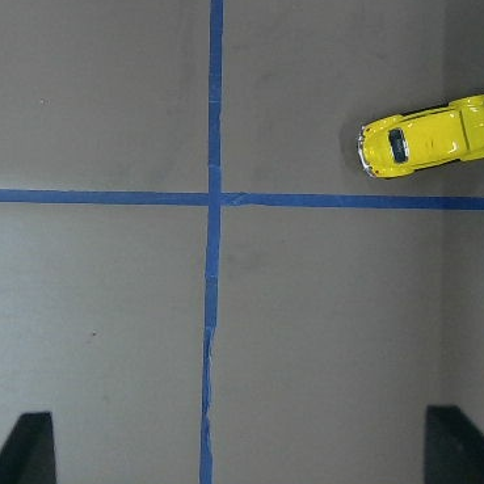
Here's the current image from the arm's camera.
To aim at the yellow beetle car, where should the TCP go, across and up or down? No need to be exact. 19 centimeters right and 8 centimeters up, roughly.
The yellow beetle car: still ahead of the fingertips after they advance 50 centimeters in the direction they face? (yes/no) no
